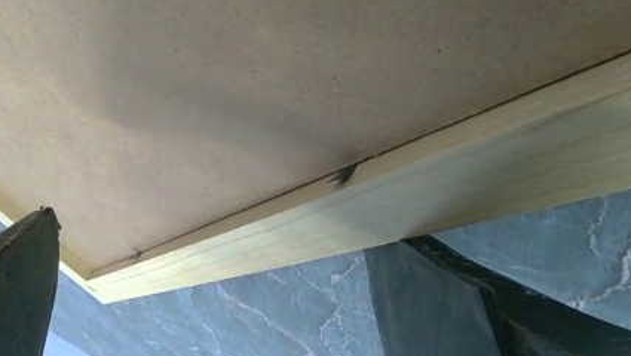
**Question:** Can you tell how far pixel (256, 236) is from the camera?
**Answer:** Estimated at 0.161 metres.

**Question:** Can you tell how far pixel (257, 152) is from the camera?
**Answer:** Estimated at 0.142 metres.

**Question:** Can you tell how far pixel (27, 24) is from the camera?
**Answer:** Estimated at 0.144 metres.

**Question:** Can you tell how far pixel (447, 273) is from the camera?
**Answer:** Estimated at 0.105 metres.

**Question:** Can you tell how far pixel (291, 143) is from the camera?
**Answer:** Estimated at 0.133 metres.

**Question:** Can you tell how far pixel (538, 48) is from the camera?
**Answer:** Estimated at 0.090 metres.

